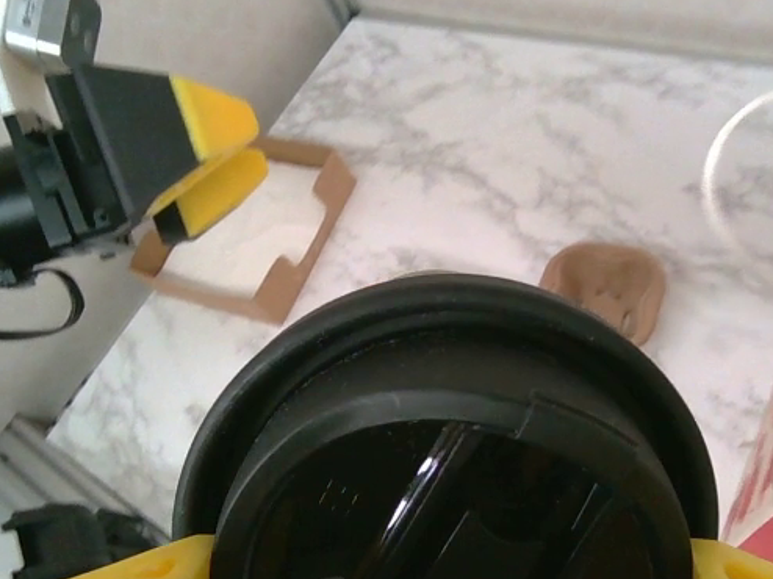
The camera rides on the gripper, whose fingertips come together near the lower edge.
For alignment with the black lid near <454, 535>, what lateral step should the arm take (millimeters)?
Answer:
I'd say 1 mm to the right.
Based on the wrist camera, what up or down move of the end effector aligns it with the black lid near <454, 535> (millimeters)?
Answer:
Target offset 13 mm up.
